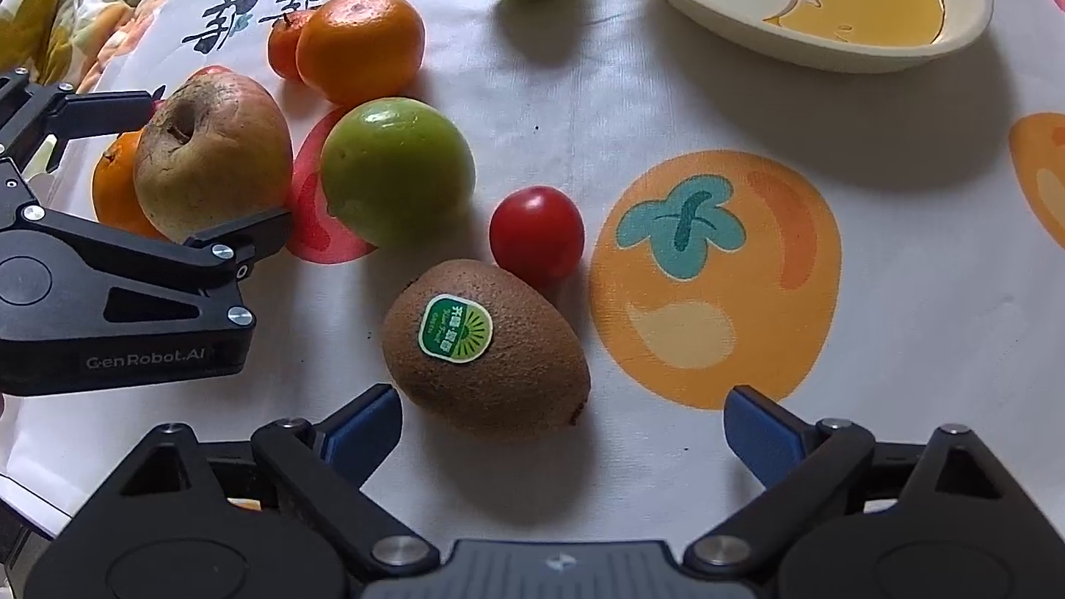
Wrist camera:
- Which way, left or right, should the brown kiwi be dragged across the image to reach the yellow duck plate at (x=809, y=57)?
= right
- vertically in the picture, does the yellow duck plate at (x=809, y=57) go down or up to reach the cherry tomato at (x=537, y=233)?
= down
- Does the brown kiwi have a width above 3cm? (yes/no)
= yes
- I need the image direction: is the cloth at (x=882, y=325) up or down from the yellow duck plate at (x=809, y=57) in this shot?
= down
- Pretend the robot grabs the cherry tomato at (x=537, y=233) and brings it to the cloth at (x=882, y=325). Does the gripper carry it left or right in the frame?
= right
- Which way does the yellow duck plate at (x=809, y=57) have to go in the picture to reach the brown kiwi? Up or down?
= down
